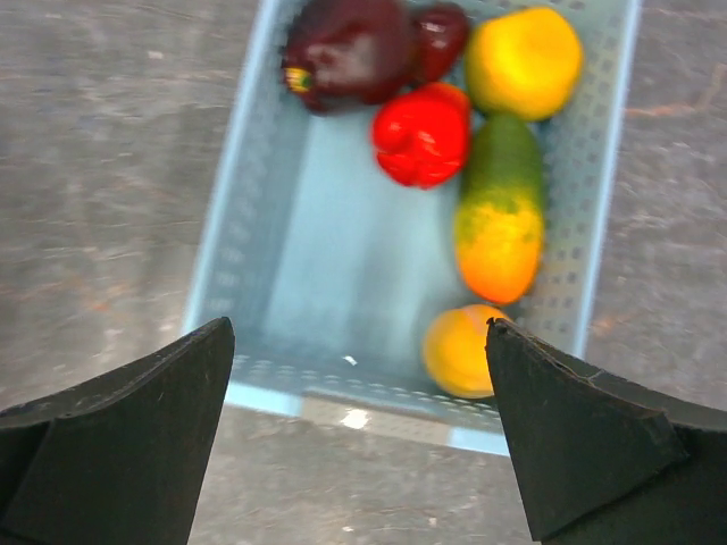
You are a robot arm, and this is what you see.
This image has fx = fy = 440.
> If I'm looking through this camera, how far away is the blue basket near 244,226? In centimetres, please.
24.6 centimetres from the camera.
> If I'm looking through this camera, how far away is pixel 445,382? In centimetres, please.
27.4 centimetres from the camera.
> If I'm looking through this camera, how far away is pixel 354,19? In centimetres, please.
25.1 centimetres from the camera.
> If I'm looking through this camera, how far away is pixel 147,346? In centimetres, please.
29.4 centimetres from the camera.
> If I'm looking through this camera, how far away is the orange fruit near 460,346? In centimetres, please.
26.6 centimetres from the camera.
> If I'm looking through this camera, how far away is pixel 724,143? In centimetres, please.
35.6 centimetres from the camera.
